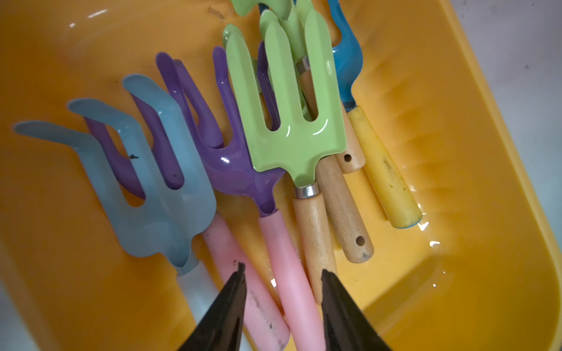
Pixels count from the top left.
Q1. Which sideways error, left or right from the camera's view, does the gripper have when the light blue rake located at (164, 198) is the reference?
A1. Right.

Q2. To make the green fork located at (291, 130)'s bounding box enclose the light blue rake located at (164, 198) as well, do you extend it on the right or left side?
A2. Left.

Q3. Would a line sliding down from the top of the photo reach the green fork located at (291, 130) before the light blue rake located at (164, 198)?
A3. Yes.

